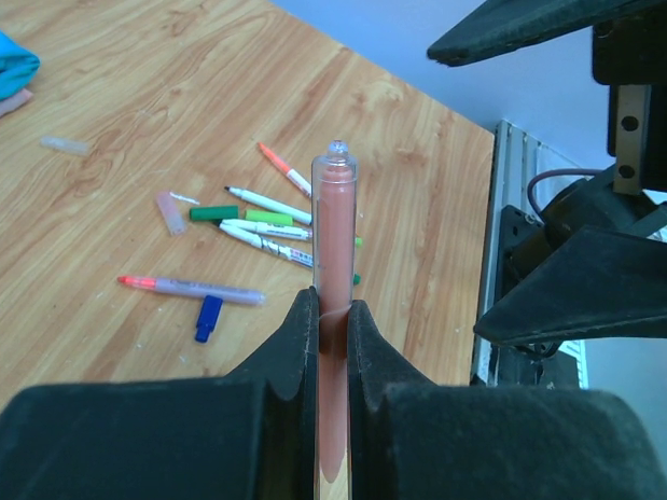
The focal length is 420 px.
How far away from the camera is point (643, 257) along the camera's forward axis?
15.1cm

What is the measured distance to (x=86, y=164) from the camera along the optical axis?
0.340 meters

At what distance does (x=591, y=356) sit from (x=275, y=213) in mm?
372

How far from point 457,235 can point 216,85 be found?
31.1cm

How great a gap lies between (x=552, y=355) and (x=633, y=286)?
0.316 m

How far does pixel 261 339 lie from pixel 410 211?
0.229 m

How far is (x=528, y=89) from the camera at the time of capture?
0.629 m

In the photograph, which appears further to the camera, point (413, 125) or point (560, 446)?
point (413, 125)

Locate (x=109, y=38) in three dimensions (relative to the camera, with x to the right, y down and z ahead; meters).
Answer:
(-0.230, -0.217, 0.429)

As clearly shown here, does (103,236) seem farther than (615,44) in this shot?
Yes

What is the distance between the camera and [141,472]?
3.1 centimetres

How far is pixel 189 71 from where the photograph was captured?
0.447 metres

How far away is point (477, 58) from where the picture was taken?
9.5 cm

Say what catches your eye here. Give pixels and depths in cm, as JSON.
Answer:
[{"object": "orange-tipped pen", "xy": [192, 288], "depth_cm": 30.9}, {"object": "pink pen", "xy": [333, 237], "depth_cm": 12.0}, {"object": "tabletop", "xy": [127, 97], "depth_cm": 39.5}, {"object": "blue cap", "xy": [207, 318], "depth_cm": 29.9}]

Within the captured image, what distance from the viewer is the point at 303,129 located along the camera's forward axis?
0.468 metres

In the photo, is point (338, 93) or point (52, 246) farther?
point (338, 93)

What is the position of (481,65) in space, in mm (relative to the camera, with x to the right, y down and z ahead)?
(220, -275, 621)

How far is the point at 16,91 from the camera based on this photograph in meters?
0.334
